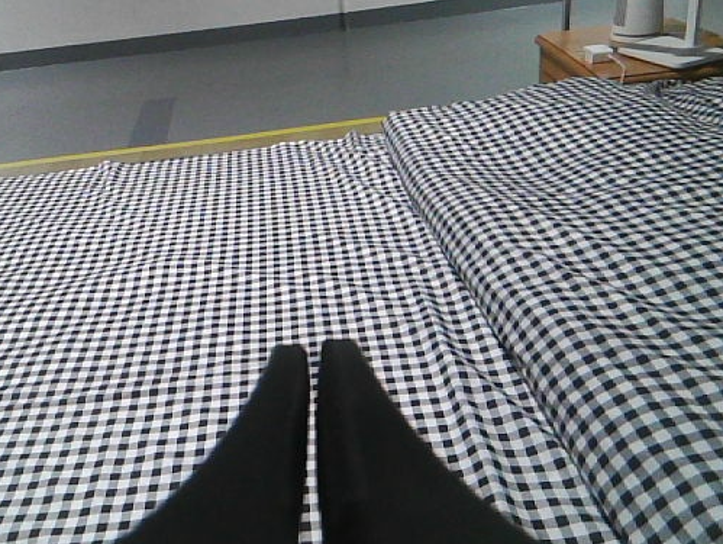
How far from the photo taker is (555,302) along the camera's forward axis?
80.0 cm

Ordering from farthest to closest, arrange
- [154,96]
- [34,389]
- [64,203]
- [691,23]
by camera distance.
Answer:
[154,96], [691,23], [64,203], [34,389]

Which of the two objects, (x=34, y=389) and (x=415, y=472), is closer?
(x=415, y=472)

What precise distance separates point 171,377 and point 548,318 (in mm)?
433

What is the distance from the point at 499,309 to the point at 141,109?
119.85 inches

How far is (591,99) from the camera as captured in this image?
130.3 cm

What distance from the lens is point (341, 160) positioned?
138.0 centimetres

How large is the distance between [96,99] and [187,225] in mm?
2894

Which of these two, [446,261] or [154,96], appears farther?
[154,96]

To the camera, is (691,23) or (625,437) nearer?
(625,437)

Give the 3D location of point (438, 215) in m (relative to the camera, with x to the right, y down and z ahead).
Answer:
(0.114, -0.085, 1.078)

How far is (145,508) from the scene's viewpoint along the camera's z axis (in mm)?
688

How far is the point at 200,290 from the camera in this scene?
3.322ft

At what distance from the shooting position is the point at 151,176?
1.408 m

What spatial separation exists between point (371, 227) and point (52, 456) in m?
0.574

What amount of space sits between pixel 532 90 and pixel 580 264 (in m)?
0.649

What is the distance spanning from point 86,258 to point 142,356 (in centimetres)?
30.8

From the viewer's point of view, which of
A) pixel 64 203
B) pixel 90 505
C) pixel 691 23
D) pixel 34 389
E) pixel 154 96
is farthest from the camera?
pixel 154 96

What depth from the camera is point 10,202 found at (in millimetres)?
1351

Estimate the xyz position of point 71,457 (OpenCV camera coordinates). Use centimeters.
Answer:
(-30.0, 19.2, 75.1)

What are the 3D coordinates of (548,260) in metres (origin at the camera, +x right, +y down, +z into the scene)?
(0.221, -0.015, 0.875)

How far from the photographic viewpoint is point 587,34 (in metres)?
2.012

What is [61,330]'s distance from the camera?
3.136 ft
